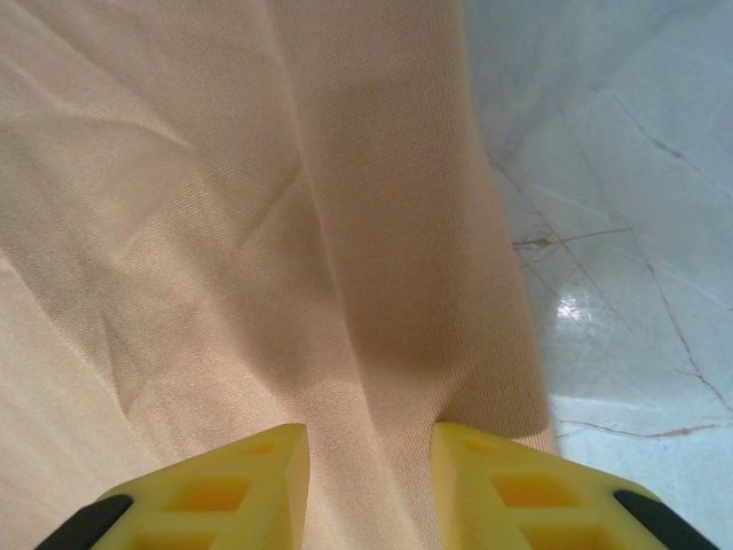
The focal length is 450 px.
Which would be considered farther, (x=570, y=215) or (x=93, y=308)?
(x=93, y=308)

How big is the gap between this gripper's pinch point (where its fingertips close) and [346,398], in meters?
0.01

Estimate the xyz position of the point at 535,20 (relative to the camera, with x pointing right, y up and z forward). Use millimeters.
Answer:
(26, 38, 66)

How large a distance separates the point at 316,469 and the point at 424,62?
9.4 cm

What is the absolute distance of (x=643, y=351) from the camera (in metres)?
0.09

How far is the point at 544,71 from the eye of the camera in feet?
0.23

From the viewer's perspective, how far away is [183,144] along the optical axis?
87mm

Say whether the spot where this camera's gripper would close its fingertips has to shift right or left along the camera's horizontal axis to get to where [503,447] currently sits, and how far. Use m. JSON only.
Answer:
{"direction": "right", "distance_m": 0.023}

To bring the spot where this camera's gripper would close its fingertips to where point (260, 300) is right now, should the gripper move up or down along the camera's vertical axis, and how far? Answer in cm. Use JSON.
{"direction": "up", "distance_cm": 3.0}

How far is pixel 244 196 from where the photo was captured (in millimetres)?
89

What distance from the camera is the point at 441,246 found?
0.243 ft

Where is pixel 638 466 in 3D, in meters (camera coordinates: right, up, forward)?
(0.063, -0.043, 0.101)

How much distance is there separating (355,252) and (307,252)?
0.041 ft

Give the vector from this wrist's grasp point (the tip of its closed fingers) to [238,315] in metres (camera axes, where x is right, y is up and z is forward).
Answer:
(-0.029, 0.026, 0.007)

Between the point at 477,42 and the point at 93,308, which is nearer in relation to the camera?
the point at 477,42

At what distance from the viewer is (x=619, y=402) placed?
94 millimetres

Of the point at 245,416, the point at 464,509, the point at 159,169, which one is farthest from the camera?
the point at 245,416

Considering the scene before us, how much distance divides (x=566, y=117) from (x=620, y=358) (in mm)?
49

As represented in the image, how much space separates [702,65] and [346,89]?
0.05 meters

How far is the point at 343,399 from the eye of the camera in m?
0.10

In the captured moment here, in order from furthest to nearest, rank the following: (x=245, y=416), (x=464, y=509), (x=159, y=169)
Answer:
(x=245, y=416) → (x=159, y=169) → (x=464, y=509)

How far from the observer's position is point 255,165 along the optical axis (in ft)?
0.28

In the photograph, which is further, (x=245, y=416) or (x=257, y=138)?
(x=245, y=416)

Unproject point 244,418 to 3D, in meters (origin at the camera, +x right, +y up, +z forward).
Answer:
(-0.030, -0.037, 0.117)

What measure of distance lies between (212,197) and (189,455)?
0.08 m

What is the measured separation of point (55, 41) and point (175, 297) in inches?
2.17

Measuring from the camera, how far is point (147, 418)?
125mm
